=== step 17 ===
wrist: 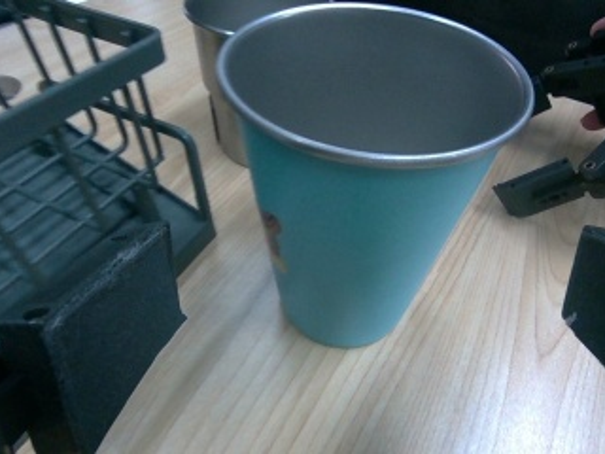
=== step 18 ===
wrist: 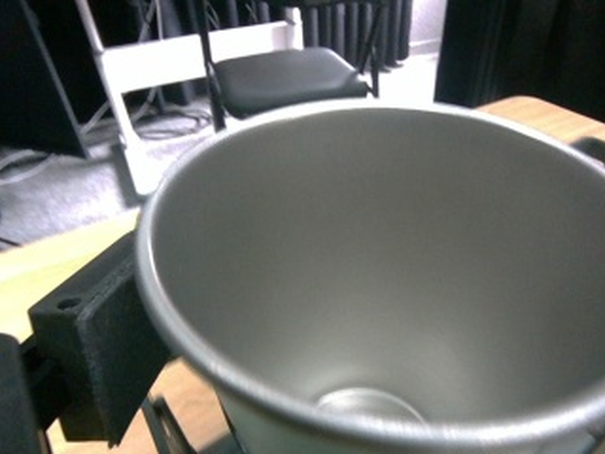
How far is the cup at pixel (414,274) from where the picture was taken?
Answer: 11.0 cm.
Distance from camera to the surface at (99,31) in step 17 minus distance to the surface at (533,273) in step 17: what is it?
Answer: -4.8 cm.
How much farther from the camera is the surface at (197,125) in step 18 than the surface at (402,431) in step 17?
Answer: 173.0 cm.
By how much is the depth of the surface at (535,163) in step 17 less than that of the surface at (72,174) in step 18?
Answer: 136.7 cm.
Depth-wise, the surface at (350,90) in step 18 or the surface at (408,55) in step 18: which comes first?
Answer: The surface at (350,90) in step 18.
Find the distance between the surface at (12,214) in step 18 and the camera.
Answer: 144.3 cm.
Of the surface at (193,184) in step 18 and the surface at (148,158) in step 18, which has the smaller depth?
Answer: The surface at (193,184) in step 18.
